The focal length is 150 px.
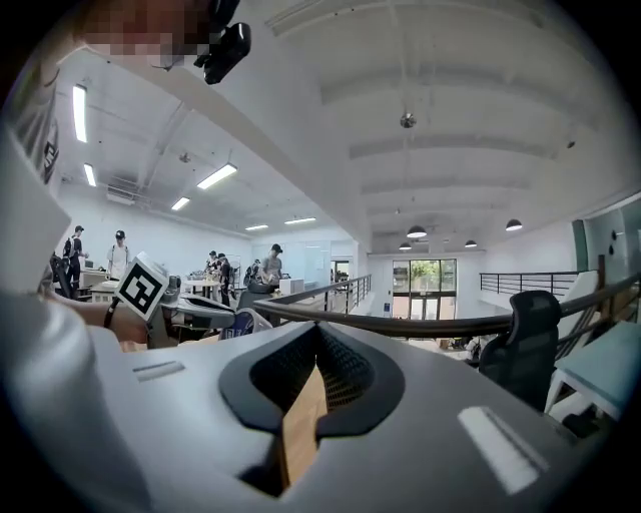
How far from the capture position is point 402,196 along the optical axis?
14.617 ft

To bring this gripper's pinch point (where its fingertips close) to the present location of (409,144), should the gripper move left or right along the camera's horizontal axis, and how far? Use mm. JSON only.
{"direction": "right", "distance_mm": 1841}

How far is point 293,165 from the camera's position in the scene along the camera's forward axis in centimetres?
129.7

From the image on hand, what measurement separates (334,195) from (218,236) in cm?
604.3

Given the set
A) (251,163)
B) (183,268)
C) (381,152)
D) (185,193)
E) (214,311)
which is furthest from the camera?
(183,268)

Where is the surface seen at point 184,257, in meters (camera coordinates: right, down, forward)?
(-5.270, 0.238, 4.741)

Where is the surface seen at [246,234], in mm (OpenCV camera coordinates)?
(-3545, -777, 6906)

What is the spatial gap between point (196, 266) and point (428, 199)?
29.629 feet

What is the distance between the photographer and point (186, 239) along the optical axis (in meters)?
4.849

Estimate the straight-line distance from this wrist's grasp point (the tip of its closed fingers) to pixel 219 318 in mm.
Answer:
207

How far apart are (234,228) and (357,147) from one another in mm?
6125

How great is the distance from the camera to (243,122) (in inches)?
30.28

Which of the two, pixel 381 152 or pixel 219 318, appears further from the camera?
pixel 381 152

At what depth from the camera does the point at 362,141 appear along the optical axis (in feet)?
8.592

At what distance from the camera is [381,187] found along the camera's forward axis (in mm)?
4169

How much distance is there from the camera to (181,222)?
15.302 ft

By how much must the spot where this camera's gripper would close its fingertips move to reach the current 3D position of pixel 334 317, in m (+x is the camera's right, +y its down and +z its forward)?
(0.081, 0.293, 0.643)

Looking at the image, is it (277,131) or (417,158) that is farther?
(417,158)

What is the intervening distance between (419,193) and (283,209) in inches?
196.21

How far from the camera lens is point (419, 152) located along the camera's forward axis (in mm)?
2604

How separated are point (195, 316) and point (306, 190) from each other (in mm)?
1780

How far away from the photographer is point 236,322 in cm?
23.6

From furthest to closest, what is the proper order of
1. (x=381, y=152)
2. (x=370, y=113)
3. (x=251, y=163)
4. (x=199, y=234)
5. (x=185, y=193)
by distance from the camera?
(x=199, y=234), (x=185, y=193), (x=251, y=163), (x=381, y=152), (x=370, y=113)

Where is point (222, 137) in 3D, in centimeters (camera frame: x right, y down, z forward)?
(-193.3, -225.7, 228.1)

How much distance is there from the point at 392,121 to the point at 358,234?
2915mm

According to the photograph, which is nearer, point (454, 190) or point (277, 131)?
point (277, 131)

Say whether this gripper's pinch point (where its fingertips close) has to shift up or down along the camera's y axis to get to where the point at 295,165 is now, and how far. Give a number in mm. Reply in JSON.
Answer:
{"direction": "up", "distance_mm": 853}
